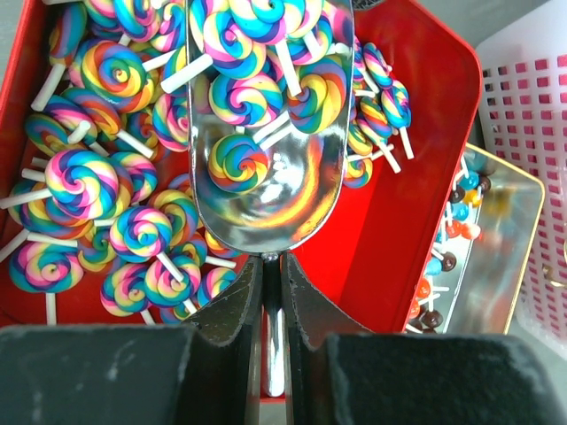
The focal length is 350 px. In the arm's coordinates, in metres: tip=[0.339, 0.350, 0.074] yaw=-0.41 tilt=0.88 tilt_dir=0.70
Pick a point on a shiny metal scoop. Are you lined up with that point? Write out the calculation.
Shiny metal scoop: pixel (275, 204)
Spot straight below the gripper: (239, 246)
Gap right in the image ≈ -0.007 m, ignoring height (the point only appears right of the landing spot because of the viewpoint)
Gap up in the image ≈ 0.025 m
Image right, in the arm's axes = (cos(yaw), sin(yaw)) = (cos(-0.41), sin(-0.41)) = (0.917, -0.399)
Image up, in the arm's axes = (-sin(yaw), cos(yaw)) = (0.399, 0.917)
Move = gap right * image right + gap up * image up = -0.007 * (0.917, -0.399) + 0.025 * (0.399, 0.917) = (0.004, 0.026) m
Target = tip + move = (0.339, 0.350) + (0.004, 0.026) = (0.343, 0.376) m
Distance to move = sqrt(0.004^2 + 0.026^2) = 0.026 m
Lined up (within 0.02 m)? 0.026 >= 0.02, so no
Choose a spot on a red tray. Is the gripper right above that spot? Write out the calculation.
Red tray: pixel (416, 178)
Spot straight below the gripper: (239, 246)
Gap right in the image ≈ 0.094 m
Gap up in the image ≈ 0.037 m
Image right, in the arm's axes = (cos(yaw), sin(yaw)) = (cos(-0.41), sin(-0.41)) = (0.917, -0.399)
Image up, in the arm's axes = (-sin(yaw), cos(yaw)) = (0.399, 0.917)
Move = gap right * image right + gap up * image up = 0.094 * (0.917, -0.399) + 0.037 * (0.399, 0.917) = (0.101, -0.004) m
Target = tip + move = (0.339, 0.350) + (0.101, -0.004) = (0.440, 0.346) m
Distance to move = sqrt(0.101^2 + (-0.004)^2) = 0.101 m
Lined up (within 0.02 m)? 0.101 >= 0.02, so no
